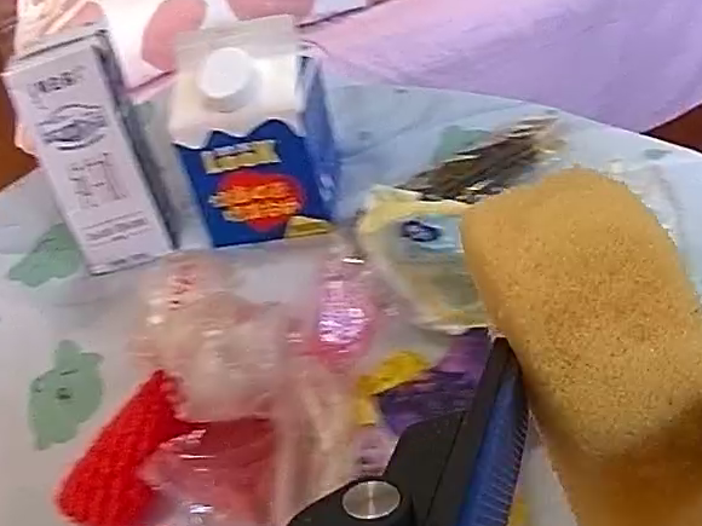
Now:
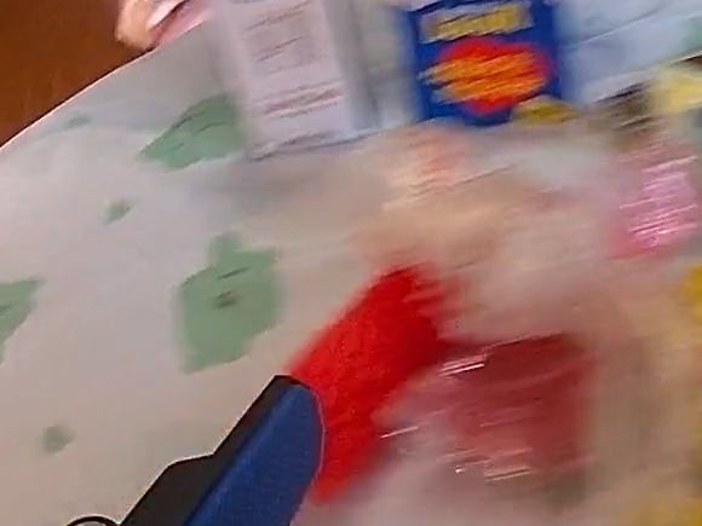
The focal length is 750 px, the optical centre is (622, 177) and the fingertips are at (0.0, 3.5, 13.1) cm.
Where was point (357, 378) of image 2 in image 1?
[126, 453]
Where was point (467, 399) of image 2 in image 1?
[201, 467]
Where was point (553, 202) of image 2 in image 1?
[251, 314]
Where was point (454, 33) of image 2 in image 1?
[226, 167]
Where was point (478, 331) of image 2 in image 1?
[194, 415]
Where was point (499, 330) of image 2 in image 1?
[211, 415]
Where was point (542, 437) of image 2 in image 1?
[251, 497]
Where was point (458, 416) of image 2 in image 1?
[194, 481]
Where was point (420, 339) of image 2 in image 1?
[167, 421]
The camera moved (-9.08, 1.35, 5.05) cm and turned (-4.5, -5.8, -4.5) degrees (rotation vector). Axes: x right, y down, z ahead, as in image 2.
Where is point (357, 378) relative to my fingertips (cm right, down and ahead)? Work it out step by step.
Same point in image 1: (126, 453)
Lens distortion: too large to triangulate
Estimated depth ≈ 19.2 cm
Right of the camera ≈ -7.3 cm
Down from the camera ≈ 5.5 cm
From the fingertips = (right, down, depth) - fingertips = (-7.3, 5.5, 19.2) - (0.0, 3.5, 13.1) = (-7.3, 2.0, 6.1) cm
If I closed now, would that point be between the fingertips? no
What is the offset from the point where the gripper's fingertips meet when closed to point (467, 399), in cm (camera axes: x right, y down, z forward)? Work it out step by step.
Same point in image 1: (201, 467)
Lens distortion: too large to triangulate
Estimated depth ≈ 17.8 cm
Right of the camera ≈ -3.8 cm
Down from the camera ≈ 5.5 cm
From the fingertips = (right, down, depth) - fingertips = (-3.8, 5.5, 17.8) - (0.0, 3.5, 13.1) = (-3.8, 2.0, 4.7) cm
If I closed now, would that point be between the fingertips? no
